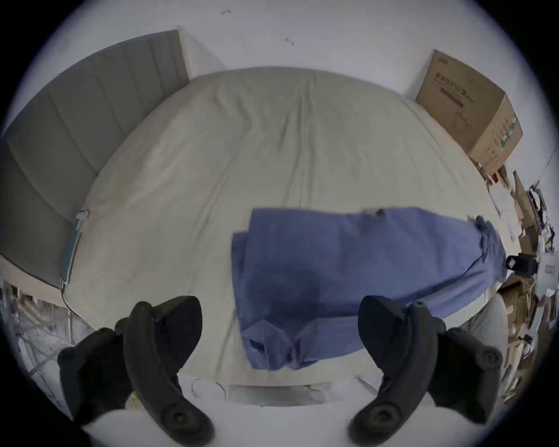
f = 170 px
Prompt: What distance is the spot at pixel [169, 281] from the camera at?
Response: The spot at pixel [169, 281] lies at roughly 163 mm from the camera.

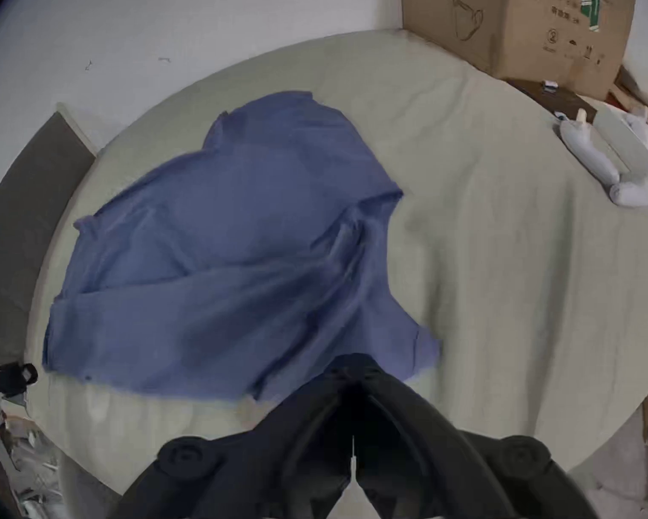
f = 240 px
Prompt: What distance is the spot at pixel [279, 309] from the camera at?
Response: The spot at pixel [279, 309] lies at roughly 182 mm from the camera.

